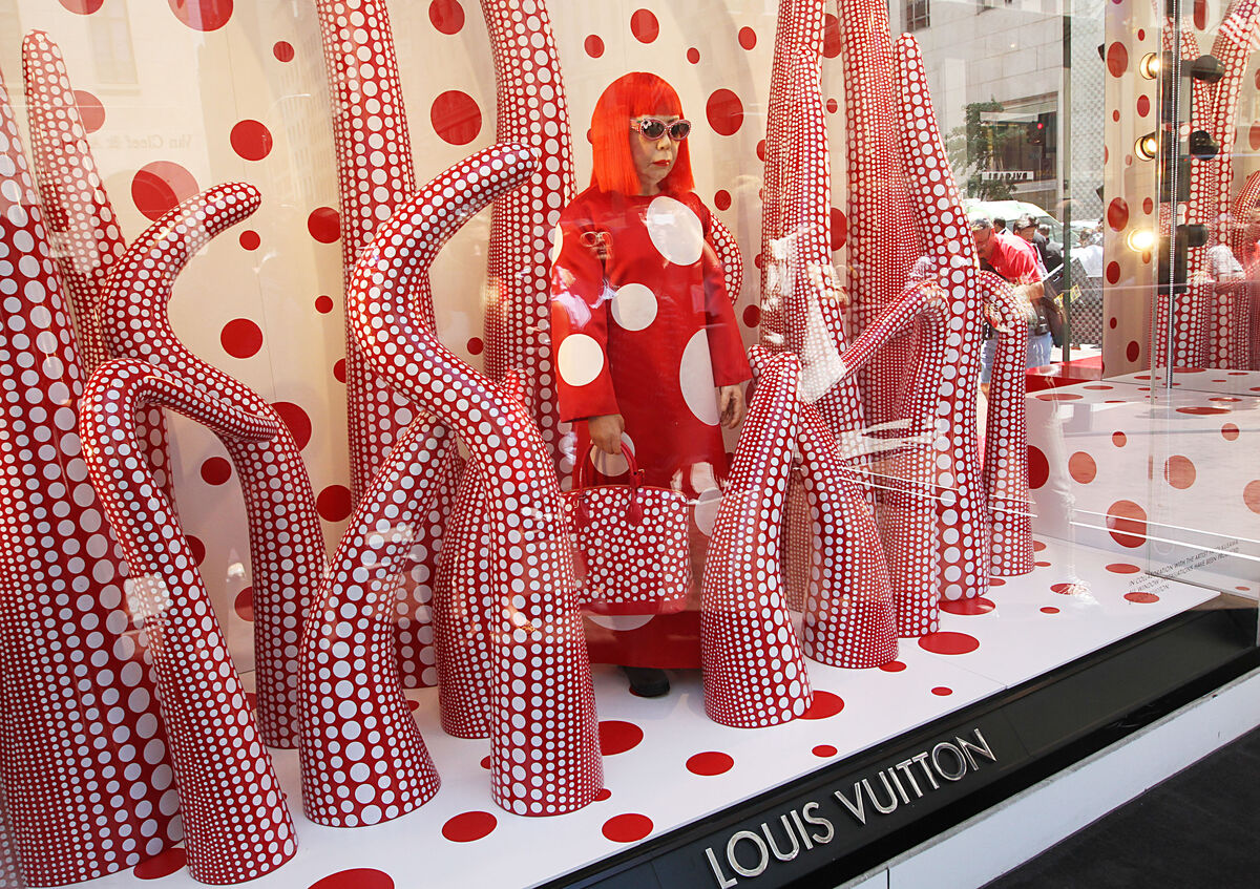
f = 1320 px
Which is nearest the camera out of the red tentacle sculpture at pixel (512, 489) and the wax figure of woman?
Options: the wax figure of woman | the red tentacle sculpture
the red tentacle sculpture
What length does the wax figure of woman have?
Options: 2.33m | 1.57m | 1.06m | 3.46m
1.57m
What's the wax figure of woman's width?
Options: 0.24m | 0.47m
0.47m
